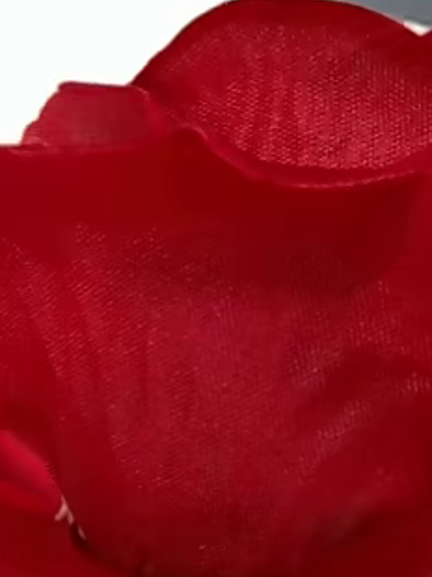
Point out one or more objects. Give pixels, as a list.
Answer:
- red rose (293, 315)

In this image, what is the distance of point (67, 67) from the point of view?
35.6 cm

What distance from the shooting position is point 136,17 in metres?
0.38

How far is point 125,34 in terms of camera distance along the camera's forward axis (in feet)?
1.22

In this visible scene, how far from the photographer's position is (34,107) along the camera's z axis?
346 mm
